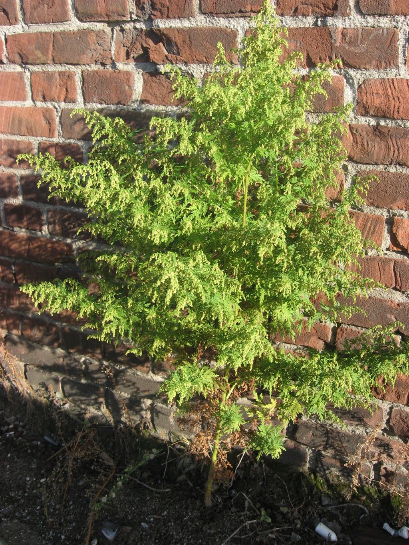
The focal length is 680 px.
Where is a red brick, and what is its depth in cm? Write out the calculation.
Position in the image: (171, 44)
Edge pixels: (115, 47), (236, 43)
Apparent span = sqrt((236 - 115)^2 + (47 - 43)^2) = 121 px
Actual span: about 21.6 cm
Distance = focal length * actual span / apparent span = 680 * 21.6 / 121 = 121.4 cm
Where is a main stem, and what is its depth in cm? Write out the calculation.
Position in the image: (215, 446)
Edge pixels: (207, 506), (228, 367)
Apparent span = sqrt((228 - 207)^2 + (506 - 367)^2) = 141 px
Actual span: about 25.8 cm
Distance = focal length * actual span / apparent span = 680 * 25.8 / 141 = 124.4 cm
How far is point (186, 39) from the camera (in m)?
1.205
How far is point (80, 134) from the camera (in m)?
1.333
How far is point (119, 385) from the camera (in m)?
1.482
